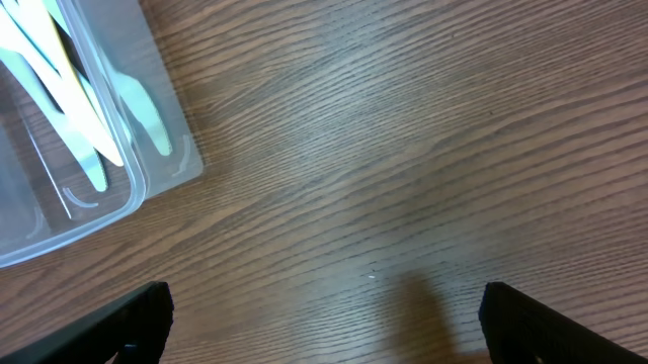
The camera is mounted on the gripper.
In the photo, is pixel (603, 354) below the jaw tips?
yes
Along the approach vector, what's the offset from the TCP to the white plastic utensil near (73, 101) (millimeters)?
222
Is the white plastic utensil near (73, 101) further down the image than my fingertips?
no
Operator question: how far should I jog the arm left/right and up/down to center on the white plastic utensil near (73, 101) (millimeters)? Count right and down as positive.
(-224, -14)
